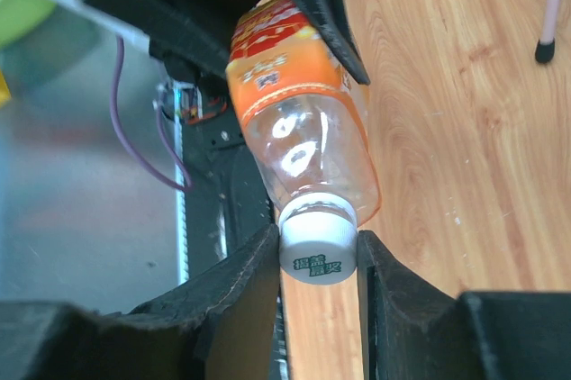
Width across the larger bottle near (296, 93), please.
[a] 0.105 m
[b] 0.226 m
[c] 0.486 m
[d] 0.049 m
[d] 0.049 m
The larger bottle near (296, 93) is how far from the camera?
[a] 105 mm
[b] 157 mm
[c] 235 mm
[b] 157 mm
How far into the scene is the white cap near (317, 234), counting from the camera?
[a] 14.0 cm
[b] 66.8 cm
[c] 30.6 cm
[a] 14.0 cm
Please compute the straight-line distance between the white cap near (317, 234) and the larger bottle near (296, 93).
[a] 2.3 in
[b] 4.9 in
[a] 2.3 in
